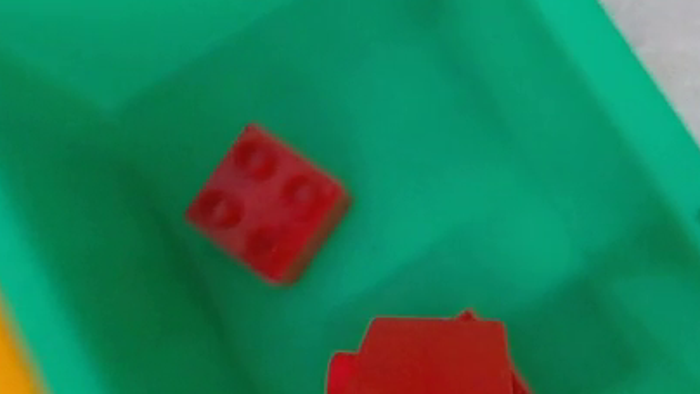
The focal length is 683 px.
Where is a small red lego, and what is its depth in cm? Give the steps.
Position in the image: (266, 202)
Edge pixels: (216, 169), (322, 245)
Size in pixels = √((322 − 216)² + (245 − 169)²) = 130 px
True size ≈ 3.4 cm
Distance from the camera = focal length × true size / size in pixels = 683 × 3.4 / 130 = 17.9 cm
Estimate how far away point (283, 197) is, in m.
0.178
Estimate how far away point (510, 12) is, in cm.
13.6
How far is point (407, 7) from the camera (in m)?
0.196
